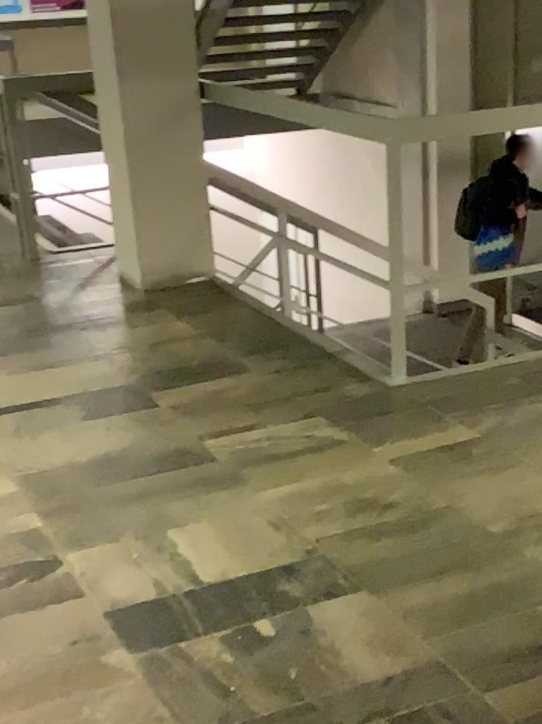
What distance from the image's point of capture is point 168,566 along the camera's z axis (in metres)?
3.12

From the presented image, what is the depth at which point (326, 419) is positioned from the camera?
159 inches

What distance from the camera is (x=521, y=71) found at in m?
4.41

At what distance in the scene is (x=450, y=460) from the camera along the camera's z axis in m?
3.64

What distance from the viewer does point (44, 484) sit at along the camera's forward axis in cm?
367

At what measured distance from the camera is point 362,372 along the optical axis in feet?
14.9

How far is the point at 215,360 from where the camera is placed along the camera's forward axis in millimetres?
4734

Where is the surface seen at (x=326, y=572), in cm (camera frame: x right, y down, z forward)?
(14, 52, 303)

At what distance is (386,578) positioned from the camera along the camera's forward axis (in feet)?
9.76

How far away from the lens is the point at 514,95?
4399 millimetres
